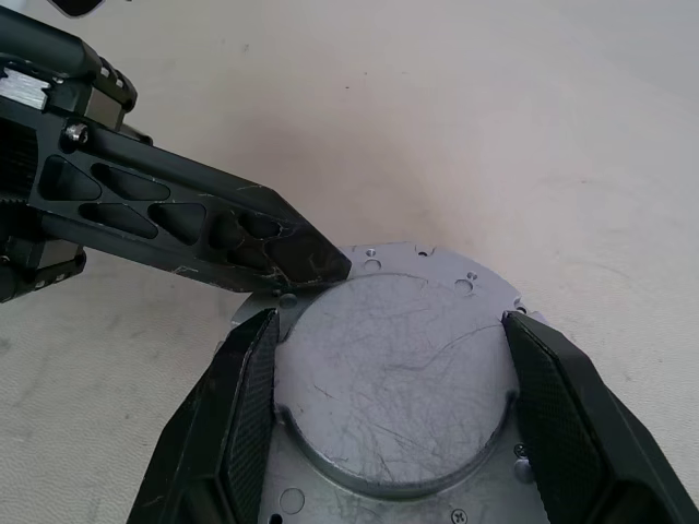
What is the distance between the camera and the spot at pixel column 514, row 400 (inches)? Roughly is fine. About 4 inches.
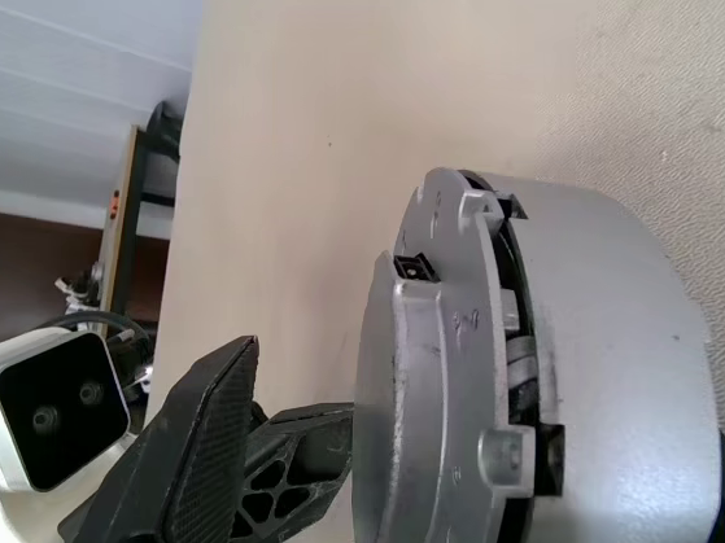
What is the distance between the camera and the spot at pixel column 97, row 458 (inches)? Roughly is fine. About 7 inches.
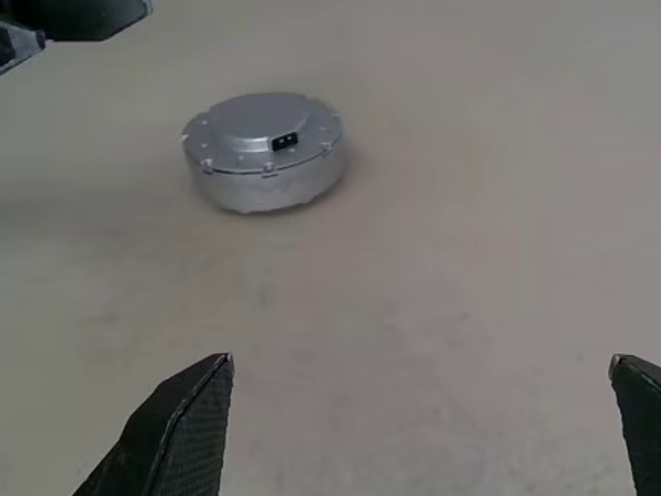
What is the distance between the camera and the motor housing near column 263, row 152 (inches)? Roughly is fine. About 13 inches.
